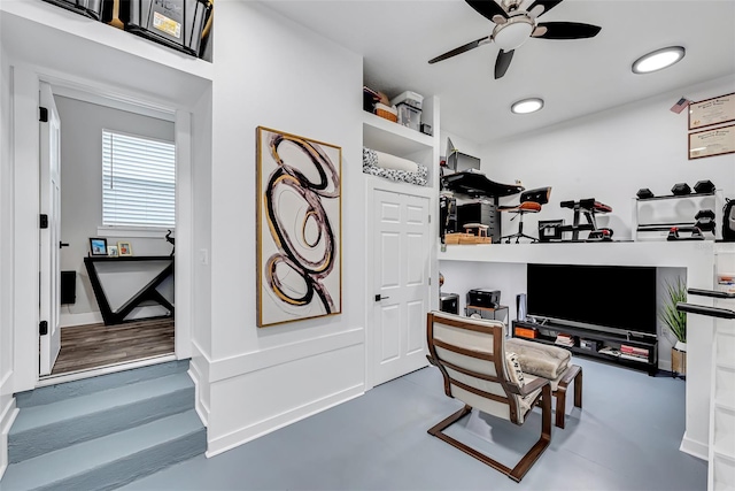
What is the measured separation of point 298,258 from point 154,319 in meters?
2.63

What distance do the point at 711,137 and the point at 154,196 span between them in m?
6.61

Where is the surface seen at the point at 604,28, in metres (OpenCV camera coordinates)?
(1.94, -1.77, 2.50)

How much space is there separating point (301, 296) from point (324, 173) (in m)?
1.04

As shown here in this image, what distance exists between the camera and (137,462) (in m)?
1.84

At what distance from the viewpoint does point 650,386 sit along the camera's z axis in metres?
3.06

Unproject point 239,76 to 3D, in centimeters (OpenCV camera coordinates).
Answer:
(-93, -123, 222)

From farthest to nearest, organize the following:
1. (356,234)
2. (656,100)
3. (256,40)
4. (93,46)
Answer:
(656,100), (356,234), (256,40), (93,46)

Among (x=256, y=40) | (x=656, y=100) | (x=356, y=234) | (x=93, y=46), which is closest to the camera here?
(x=93, y=46)

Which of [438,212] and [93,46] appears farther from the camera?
[438,212]

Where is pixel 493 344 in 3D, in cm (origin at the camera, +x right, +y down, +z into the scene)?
(78, 61, 189)

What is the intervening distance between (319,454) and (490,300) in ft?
11.0

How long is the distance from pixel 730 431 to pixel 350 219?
283 centimetres

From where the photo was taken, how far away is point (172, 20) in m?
1.92

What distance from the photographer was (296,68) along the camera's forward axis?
2.50m

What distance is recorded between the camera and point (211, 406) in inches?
82.0

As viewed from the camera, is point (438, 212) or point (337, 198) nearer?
point (337, 198)

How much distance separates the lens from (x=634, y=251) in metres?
2.53

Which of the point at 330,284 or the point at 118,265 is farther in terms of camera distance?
the point at 118,265

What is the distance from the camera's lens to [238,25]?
2.20 m

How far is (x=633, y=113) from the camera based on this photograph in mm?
3756

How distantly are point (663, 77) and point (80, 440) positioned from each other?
5.86 meters

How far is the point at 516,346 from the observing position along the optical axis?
8.70 ft
